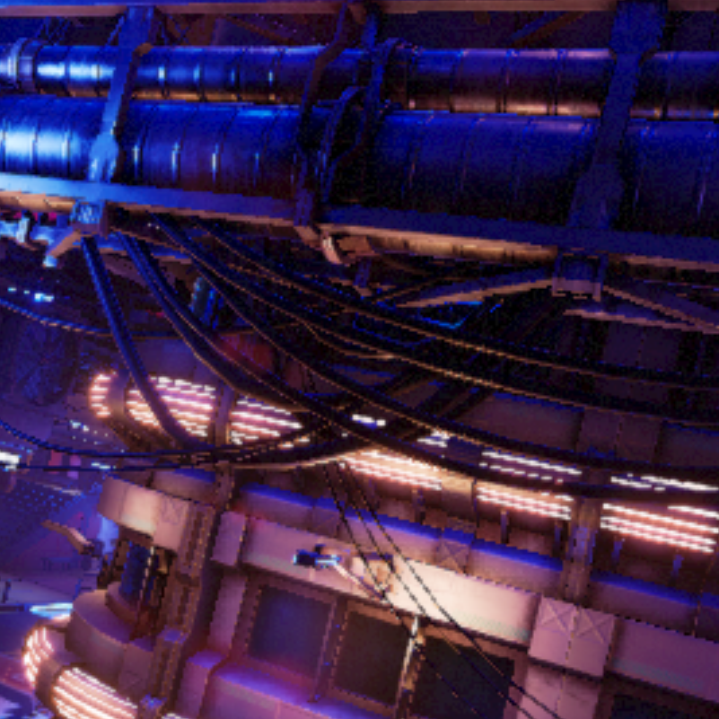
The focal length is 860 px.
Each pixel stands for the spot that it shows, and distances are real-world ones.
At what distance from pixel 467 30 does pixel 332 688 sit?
31.1ft

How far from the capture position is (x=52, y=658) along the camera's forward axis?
499 inches

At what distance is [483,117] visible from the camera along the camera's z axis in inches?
337

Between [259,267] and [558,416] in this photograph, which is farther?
[558,416]

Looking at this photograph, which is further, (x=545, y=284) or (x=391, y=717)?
(x=391, y=717)

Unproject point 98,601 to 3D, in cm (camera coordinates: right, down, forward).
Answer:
(-461, 428, 1434)

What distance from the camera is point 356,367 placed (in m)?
12.8

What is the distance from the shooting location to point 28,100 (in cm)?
1018

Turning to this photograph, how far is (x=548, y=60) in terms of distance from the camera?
29.7ft

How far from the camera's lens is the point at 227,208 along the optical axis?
8557 millimetres

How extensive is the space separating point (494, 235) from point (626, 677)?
6.00 meters

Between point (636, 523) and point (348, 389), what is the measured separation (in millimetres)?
4105

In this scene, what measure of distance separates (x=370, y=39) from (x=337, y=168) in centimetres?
128

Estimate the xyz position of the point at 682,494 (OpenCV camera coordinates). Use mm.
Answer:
(2591, 1144, 7378)

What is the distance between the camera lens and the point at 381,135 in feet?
28.1

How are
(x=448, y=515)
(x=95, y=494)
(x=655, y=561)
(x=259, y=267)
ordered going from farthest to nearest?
(x=95, y=494)
(x=448, y=515)
(x=655, y=561)
(x=259, y=267)

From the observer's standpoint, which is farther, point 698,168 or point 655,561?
point 655,561

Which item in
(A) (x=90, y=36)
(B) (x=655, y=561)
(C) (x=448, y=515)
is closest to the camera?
(B) (x=655, y=561)

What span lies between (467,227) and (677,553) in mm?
5053

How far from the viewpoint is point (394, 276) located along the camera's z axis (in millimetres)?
9992

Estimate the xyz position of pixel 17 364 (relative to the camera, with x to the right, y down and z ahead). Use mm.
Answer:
(-13410, 261, 32311)

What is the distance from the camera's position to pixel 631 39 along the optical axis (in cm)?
781

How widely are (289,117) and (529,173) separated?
8.32ft
